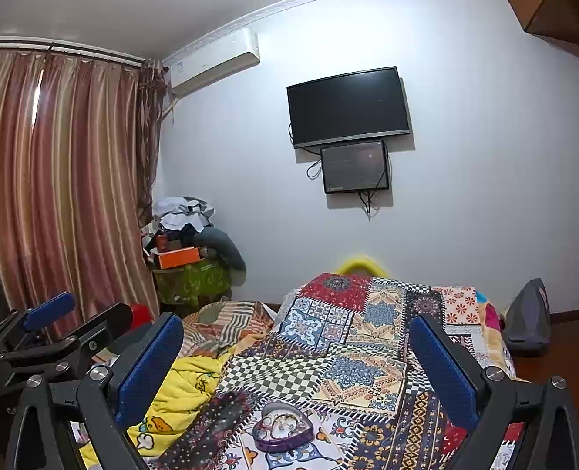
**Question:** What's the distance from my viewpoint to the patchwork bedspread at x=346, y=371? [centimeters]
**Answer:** Roughly 51.3 centimeters.

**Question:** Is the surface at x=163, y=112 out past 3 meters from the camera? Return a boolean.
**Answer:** False

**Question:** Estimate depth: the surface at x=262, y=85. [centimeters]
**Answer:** Roughly 175.5 centimeters.

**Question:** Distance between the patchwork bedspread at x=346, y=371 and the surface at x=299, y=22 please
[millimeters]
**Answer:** Roughly 2141 millimeters.

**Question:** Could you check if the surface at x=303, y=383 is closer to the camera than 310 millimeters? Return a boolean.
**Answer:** False

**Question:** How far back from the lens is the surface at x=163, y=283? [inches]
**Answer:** Roughly 71.5 inches.

